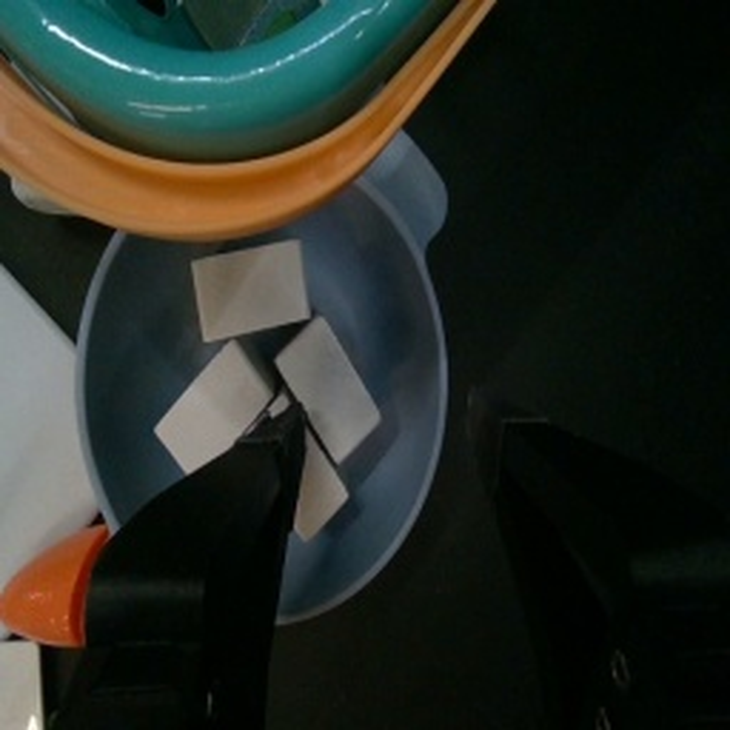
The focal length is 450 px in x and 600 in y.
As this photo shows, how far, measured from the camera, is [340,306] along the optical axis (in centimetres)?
12.0

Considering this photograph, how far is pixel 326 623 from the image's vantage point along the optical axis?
14.1 centimetres

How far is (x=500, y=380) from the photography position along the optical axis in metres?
0.14

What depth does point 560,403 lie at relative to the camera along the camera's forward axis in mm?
140

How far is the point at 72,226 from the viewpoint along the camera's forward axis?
0.12 metres
